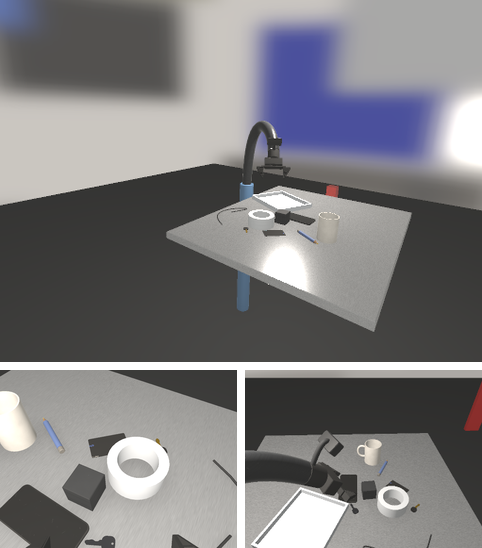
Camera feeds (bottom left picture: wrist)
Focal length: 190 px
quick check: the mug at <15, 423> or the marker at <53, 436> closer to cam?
The mug is closer to the camera.
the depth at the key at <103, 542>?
Somewhere near 30.4 centimetres.
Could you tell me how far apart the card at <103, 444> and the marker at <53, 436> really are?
It's about 11.2 centimetres.
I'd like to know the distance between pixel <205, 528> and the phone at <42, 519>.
Approximately 27.6 centimetres.
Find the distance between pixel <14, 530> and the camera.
I'd estimate 30.9 centimetres.
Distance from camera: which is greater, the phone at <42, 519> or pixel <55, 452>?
Pixel <55, 452> is deeper.
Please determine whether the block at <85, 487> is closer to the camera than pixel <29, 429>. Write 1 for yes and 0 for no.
1
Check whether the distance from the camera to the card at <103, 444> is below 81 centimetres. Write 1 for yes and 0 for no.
1
